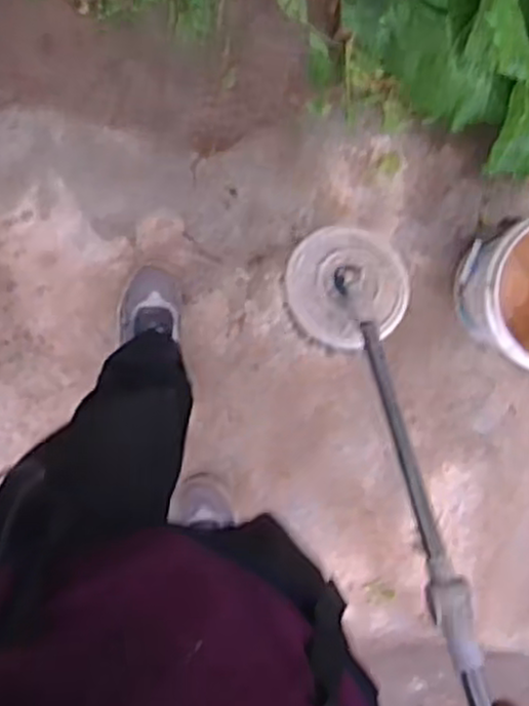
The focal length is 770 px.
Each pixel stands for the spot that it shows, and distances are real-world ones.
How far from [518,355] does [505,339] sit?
3.2 cm

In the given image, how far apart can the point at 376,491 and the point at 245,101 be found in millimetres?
745

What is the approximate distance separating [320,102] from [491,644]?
3.570 ft

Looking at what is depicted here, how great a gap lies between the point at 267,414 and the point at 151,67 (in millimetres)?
640

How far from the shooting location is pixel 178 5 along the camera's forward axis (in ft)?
4.36

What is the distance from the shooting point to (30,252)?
1.36 metres

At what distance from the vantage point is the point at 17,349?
54.00 inches

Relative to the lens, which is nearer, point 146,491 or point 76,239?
point 146,491

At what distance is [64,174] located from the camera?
136.4 centimetres

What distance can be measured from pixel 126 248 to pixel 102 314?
123 mm

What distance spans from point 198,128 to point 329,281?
0.55 meters

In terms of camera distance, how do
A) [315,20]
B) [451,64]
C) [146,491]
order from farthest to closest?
1. [315,20]
2. [451,64]
3. [146,491]

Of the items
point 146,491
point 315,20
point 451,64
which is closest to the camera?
point 146,491

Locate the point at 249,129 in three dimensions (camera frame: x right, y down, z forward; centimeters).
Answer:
(-2.5, -38.8, 134.8)

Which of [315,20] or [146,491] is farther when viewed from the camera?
[315,20]

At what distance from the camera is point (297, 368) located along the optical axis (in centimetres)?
141.1

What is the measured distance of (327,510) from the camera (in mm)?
1439

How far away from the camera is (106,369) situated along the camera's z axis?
1.20 m

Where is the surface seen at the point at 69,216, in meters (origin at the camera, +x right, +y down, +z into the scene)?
(-0.339, -0.238, 1.365)

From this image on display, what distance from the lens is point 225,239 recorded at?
137.4 cm

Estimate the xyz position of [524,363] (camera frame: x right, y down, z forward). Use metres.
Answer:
(0.403, 0.017, 1.168)

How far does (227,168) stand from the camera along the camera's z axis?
1362mm

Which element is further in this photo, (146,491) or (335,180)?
(335,180)
